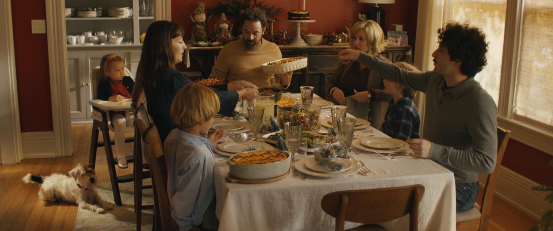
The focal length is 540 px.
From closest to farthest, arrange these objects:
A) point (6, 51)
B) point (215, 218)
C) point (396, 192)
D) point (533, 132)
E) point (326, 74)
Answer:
point (396, 192) < point (215, 218) < point (533, 132) < point (6, 51) < point (326, 74)

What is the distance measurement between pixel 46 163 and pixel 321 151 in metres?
3.27

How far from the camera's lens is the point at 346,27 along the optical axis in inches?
219

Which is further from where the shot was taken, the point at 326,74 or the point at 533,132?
the point at 326,74

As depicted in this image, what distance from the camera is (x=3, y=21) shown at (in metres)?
4.31

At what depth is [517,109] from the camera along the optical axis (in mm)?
3846

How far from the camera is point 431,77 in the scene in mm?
2714

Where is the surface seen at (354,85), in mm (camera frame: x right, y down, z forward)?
(532, -206, 3671)

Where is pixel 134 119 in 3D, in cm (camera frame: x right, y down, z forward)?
(-68, 2, 257)

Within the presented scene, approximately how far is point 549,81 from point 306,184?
2.37 metres

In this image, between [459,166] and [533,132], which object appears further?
[533,132]

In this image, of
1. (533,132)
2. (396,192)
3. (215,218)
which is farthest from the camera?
(533,132)

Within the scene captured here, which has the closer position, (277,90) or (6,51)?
(277,90)

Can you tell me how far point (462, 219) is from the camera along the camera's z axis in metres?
2.38

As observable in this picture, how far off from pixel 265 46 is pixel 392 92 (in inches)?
57.4

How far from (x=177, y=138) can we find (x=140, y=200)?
1.00m

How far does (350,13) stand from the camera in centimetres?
559

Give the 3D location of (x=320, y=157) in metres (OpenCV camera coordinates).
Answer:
(0.17, 0.16, 2.08)

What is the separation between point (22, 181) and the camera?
411 cm

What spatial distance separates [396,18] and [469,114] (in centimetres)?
351

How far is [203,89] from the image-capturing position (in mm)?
2174

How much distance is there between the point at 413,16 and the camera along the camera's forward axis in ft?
18.2

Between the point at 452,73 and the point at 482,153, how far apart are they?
0.40 metres
